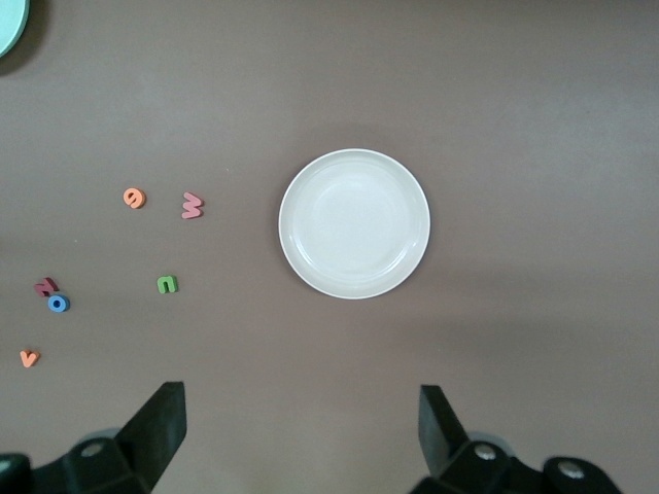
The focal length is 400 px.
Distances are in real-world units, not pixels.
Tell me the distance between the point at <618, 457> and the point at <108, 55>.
~92.5 cm
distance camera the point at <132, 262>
~56.2 cm
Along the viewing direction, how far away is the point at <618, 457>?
~59.8 cm
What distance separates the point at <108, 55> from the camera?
~51.4 cm
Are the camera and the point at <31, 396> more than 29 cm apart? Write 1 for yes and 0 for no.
1
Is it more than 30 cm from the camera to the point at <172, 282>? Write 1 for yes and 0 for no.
1
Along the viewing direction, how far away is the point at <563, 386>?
~58.2 cm
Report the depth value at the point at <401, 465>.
~61.1 cm
